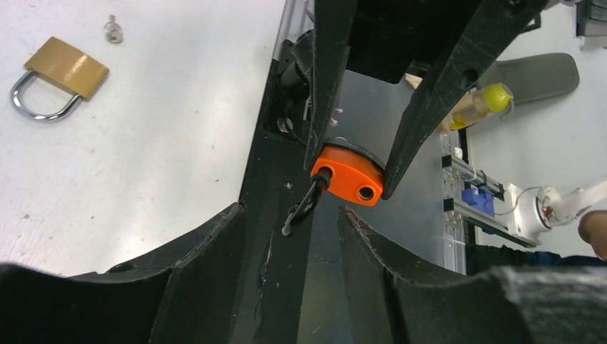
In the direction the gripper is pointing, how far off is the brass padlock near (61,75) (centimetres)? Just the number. 22.9
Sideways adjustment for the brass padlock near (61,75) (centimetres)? left: 27.6
